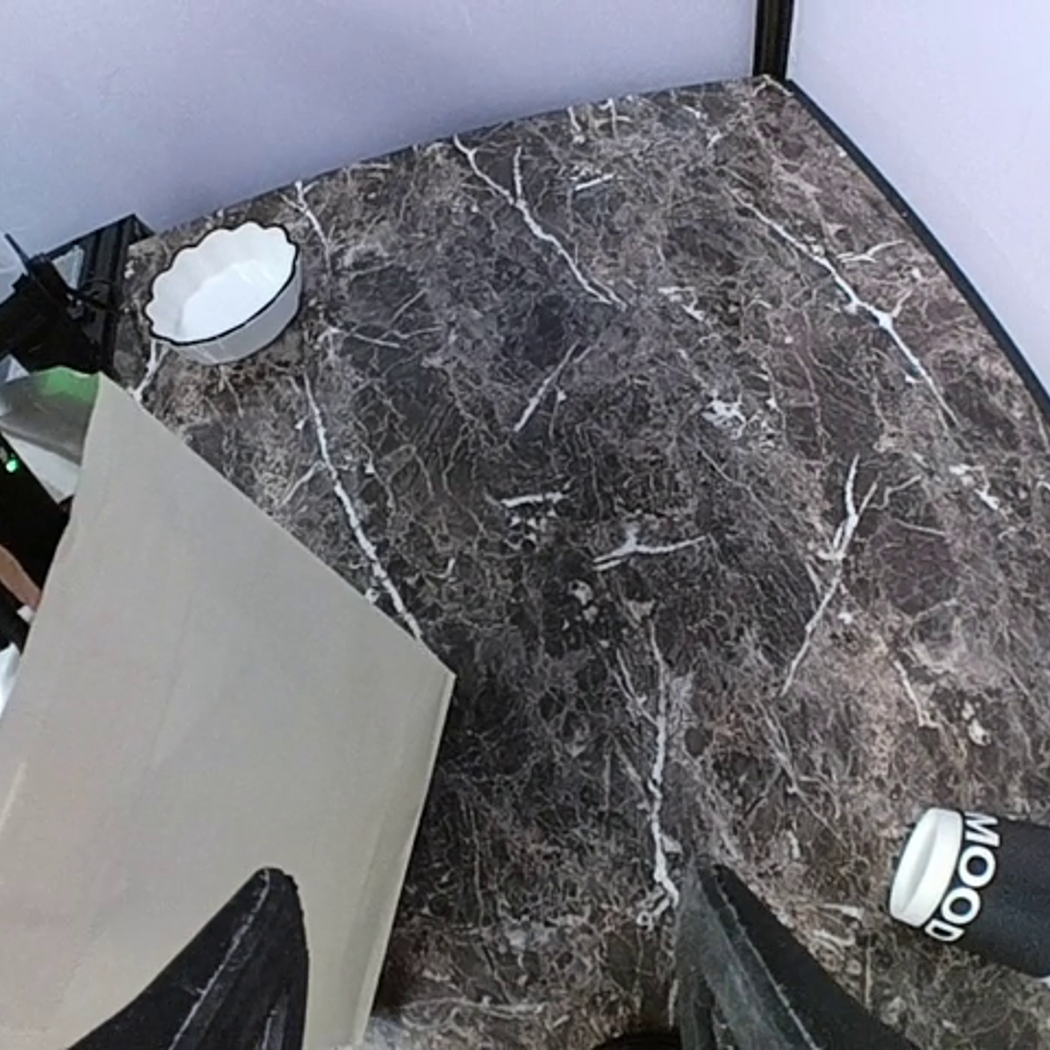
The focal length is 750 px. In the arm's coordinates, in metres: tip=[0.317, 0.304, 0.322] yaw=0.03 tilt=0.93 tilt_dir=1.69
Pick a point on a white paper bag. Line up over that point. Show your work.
White paper bag: pixel (119, 777)
Going straight down, the gripper lands at: (562, 891)
Gap right in the image: about -0.109 m
Gap up in the image: about 0.025 m
Image right, in the arm's axes = (cos(yaw), sin(yaw)) = (cos(0.03), sin(0.03)) = (1.000, 0.030)
Image up, in the arm's axes = (-sin(yaw), cos(yaw)) = (-0.030, 1.000)
Move = gap right * image right + gap up * image up = -0.109 * (1.000, 0.030) + 0.025 * (-0.030, 1.000) = (-0.110, 0.022) m
Goal = tip + move = (0.317, 0.304) + (-0.110, 0.022) = (0.207, 0.326) m
Length of the move = sqrt((-0.110)^2 + 0.022^2) = 0.112 m
Lined up before moving (within 0.02 m)? 0.112 >= 0.02, so no
